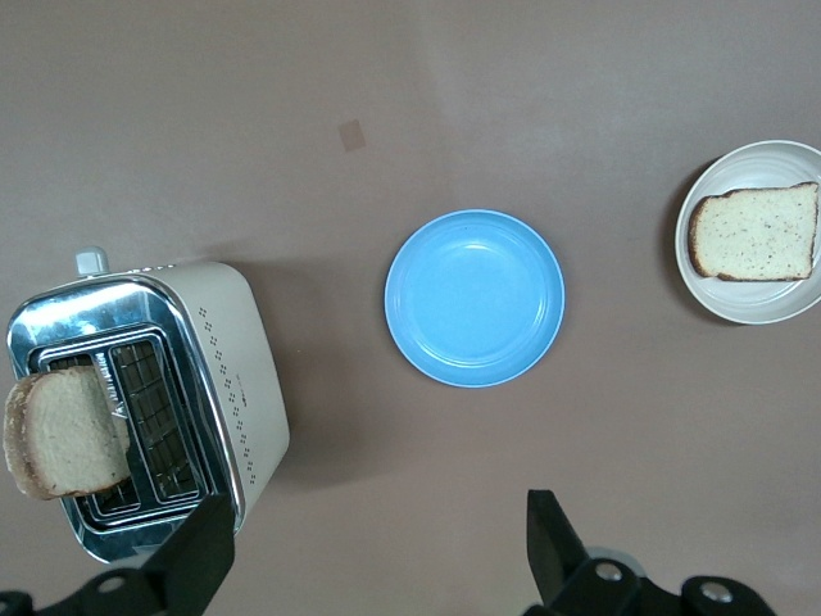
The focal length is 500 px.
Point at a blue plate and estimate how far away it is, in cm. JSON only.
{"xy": [475, 289], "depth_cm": 56.3}
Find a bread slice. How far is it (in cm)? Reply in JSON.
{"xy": [751, 234], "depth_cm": 54.1}
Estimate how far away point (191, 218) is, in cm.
56.1
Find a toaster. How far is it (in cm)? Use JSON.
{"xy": [172, 339], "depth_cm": 39.7}
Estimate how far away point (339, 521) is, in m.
0.621
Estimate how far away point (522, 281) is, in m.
0.561
